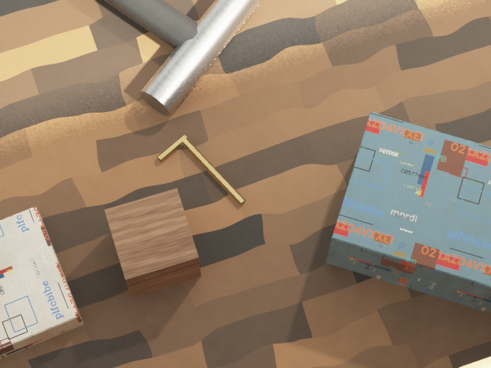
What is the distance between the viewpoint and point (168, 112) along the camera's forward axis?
0.943 m

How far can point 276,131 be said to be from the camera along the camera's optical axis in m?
0.955

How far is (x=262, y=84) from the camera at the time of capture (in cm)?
96.6

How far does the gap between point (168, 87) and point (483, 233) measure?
0.242 metres

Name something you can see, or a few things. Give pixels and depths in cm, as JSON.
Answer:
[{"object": "block", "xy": [153, 242], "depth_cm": 87.7}]

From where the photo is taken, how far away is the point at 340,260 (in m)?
0.907

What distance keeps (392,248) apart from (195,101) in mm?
193

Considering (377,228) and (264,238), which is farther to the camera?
(264,238)

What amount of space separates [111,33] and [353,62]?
17.8 cm

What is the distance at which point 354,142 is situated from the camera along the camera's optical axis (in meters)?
0.953

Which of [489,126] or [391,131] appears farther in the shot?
[489,126]

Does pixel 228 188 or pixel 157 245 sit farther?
pixel 228 188

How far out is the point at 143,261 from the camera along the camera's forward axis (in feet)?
2.866

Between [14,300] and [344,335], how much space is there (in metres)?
0.224

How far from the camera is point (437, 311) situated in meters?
0.915

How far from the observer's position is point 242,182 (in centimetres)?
94.3

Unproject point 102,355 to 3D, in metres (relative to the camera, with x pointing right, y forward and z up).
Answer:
(-0.097, 0.905, -0.116)

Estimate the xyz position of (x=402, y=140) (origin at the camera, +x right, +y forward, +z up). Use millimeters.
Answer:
(104, 886, 29)
